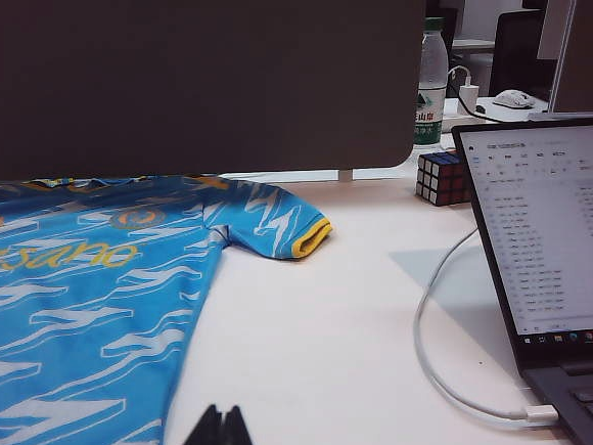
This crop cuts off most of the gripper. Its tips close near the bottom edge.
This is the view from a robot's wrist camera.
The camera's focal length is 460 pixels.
What's the sideways correction so the jaws line up with the jersey at column 61, row 297? A rough figure will do.
That's 205mm left.

How far does the arm still need to advance before the fingertips are even with the open laptop at column 542, row 235? A rough figure will do.
258mm more.

How much does the wrist need to advance for the fingertips to be even with the jersey at column 61, row 297? A rough figure will do.
That'd be 299mm.

